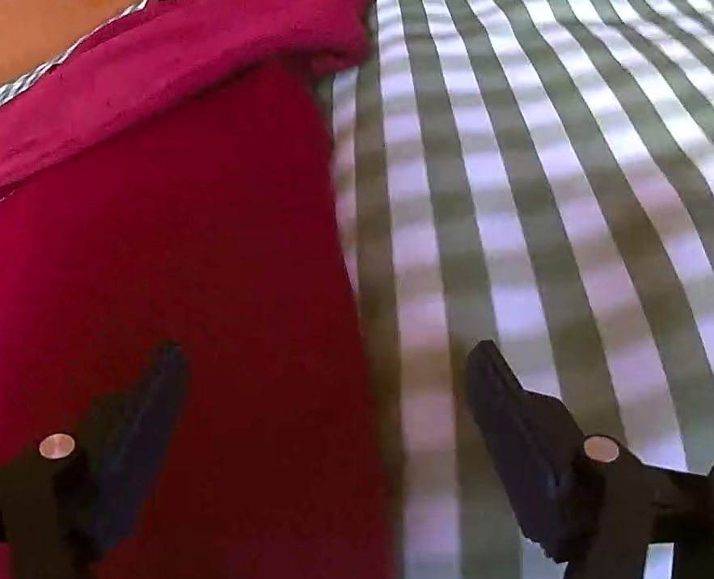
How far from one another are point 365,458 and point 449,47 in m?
0.191

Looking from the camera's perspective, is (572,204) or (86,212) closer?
(572,204)

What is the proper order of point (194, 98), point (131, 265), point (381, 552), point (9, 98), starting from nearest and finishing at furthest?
point (381, 552) < point (131, 265) < point (194, 98) < point (9, 98)

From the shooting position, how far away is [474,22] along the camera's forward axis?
23.9cm

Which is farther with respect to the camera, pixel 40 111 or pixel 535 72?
pixel 40 111

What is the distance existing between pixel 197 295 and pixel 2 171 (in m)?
0.229

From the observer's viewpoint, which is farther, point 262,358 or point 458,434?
point 262,358

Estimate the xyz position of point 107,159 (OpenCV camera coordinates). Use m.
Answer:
(-0.138, -0.070, 0.243)

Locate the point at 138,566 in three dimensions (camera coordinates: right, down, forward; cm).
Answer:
(-6.3, 8.7, 12.3)

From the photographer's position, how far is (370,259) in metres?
0.164

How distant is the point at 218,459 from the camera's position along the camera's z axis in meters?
0.138

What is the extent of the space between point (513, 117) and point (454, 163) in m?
0.038

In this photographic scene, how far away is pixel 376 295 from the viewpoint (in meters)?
0.156

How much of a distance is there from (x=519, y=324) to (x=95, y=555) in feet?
0.393

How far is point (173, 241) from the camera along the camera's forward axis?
19.4 centimetres

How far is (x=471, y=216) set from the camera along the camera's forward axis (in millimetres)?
159

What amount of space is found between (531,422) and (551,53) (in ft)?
0.625

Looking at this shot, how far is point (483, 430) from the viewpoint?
0.343ft

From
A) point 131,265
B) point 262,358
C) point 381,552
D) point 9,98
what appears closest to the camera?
point 381,552

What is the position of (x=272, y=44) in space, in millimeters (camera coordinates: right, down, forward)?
(-42, -125, 230)

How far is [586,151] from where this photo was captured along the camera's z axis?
0.548ft

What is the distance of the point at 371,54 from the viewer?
229mm

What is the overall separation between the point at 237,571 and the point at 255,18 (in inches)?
10.76
